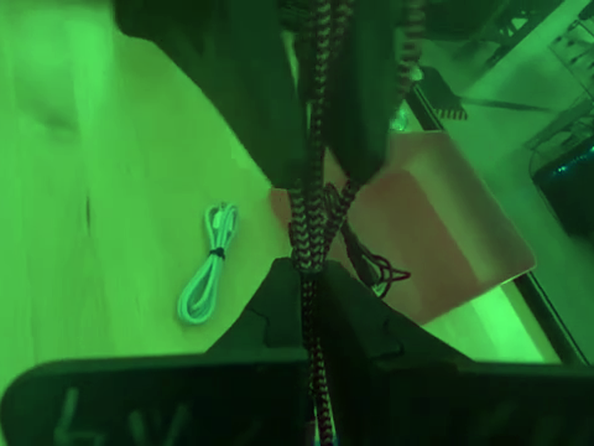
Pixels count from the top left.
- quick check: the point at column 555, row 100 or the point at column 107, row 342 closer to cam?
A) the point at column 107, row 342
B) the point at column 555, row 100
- A
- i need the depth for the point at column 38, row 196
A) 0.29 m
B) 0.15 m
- A
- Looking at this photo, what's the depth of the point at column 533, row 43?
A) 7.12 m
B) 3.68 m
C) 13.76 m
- B
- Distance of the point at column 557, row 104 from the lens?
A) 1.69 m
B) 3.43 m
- B
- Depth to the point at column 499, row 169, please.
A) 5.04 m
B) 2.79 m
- B
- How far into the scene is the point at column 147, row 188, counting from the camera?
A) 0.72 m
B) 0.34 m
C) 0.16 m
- B
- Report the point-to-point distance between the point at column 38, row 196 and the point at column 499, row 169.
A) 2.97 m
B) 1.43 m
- A
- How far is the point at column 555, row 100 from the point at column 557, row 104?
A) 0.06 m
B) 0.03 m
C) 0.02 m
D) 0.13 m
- A
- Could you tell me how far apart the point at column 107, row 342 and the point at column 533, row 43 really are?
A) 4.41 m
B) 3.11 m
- A
